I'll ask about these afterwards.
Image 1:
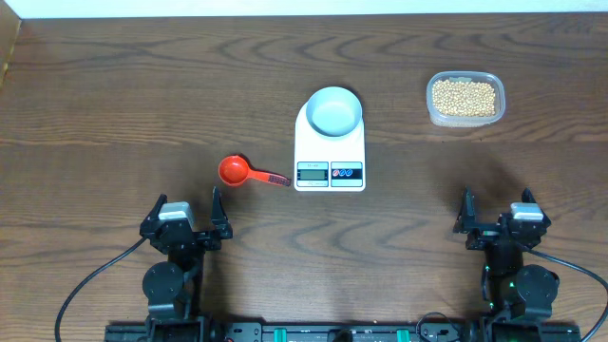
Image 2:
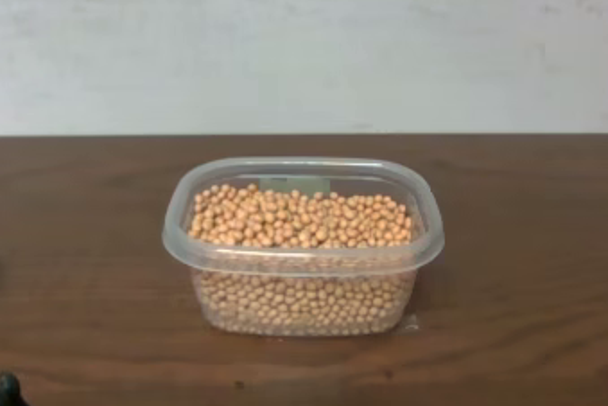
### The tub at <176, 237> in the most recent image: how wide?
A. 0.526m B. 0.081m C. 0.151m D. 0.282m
C. 0.151m

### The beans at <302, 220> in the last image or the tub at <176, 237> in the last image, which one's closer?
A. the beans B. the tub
B. the tub

